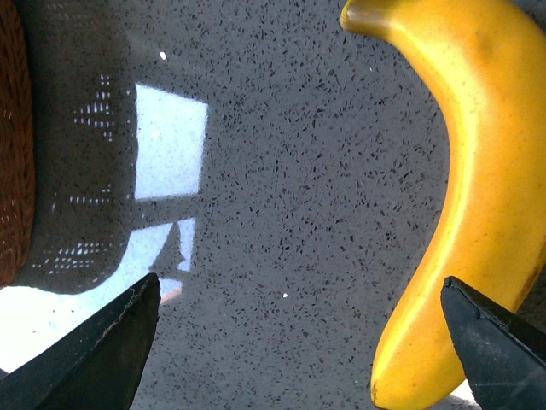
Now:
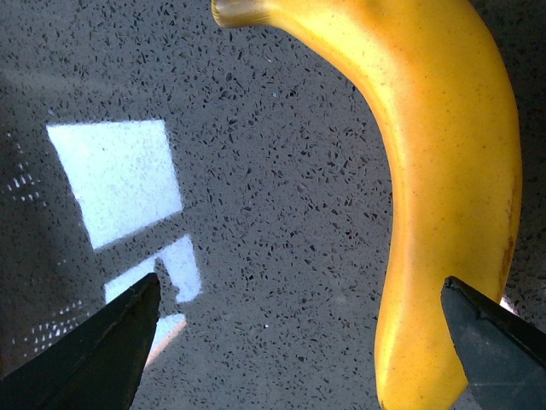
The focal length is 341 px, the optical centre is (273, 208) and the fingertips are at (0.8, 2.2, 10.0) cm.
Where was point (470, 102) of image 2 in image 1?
[540, 146]
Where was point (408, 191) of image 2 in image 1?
[462, 204]
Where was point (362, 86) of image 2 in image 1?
[450, 110]
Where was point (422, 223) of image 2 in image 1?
[466, 233]
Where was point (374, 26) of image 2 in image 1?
[481, 64]
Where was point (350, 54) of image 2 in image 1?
[451, 81]
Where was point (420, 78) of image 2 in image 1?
[505, 115]
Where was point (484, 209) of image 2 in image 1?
[522, 236]
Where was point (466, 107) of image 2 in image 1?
[535, 148]
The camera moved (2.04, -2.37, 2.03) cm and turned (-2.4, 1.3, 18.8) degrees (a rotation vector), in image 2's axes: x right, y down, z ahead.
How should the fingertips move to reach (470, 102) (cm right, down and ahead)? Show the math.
In image 1: (540, 146)
Lens distortion: small
Without the rotation = (540, 146) rotated by (2.4, -1.3, -18.8) degrees = (495, 51)
Disparity in y = 51 − 102 = -51 px
Pixels from centre = 51 − 208 = -157 px
Depth = (focal length × move down − pixels from centre × move ahead) ÷ disparity = (341 × (-2.37) − (-157) × 2.03) ÷ (-51) = (-808.17 − (-318.71)) ÷ (-51) = -489.46 ÷ (-51) = 9.6 cm
Right of the camera = (x − centre x) × depth ÷ focal length = (470 − 273) × 9.6 ÷ 341 = 5.5 cm
Down from the camera = (y − centre y) × depth ÷ focal length = (102 − 208) × 9.6 ÷ 341 = -3.0 cm
Offset = (right, down, depth) − fingertips = (5.5, -3.0, 9.6) − (0.8, 2.2, 10.0) = (4.7, -5.2, -0.4) cm
Between the fingers? no
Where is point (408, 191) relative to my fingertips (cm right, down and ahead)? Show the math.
In image 1: (462, 204)
Lens distortion: small
Without the rotation = (462, 204) rotated by (2.4, -1.3, -18.8) degrees = (440, 131)
Disparity in y = 131 − 191 = -60 px
Pixels from centre = 131 − 208 = -77 px
Depth = (focal length × move down − pixels from centre × move ahead) ÷ disparity = (341 × (-2.37) − (-77) × 2.03) ÷ (-60) = (-808.17 − (-156.31)) ÷ (-60) = -651.86 ÷ (-60) = 10.9 cm
Right of the camera = (x − centre x) × depth ÷ focal length = (408 − 273) × 10.9 ÷ 341 = 4.3 cm
Down from the camera = (y − centre y) × depth ÷ focal length = (191 − 208) × 10.9 ÷ 341 = -0.5 cm
Offset = (right, down, depth) − fingertips = (4.3, -0.5, 10.9) − (0.8, 2.2, 10.0) = (3.5, -2.7, 0.9) cm
Between the fingers? no
